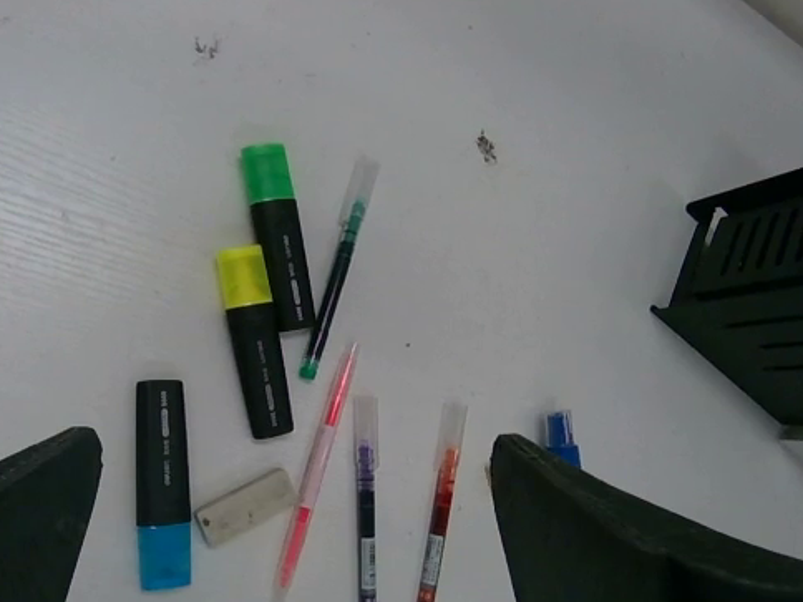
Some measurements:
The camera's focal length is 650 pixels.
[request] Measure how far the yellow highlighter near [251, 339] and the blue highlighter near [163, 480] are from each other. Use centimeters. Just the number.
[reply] 8.6
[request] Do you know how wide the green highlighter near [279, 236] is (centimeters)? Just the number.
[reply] 2.5
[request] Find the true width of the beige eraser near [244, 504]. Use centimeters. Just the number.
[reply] 2.3
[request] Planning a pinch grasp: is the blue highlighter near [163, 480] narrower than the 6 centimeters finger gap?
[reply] yep
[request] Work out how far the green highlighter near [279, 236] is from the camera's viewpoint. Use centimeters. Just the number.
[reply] 35.8
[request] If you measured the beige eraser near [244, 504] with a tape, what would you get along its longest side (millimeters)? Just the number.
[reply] 54
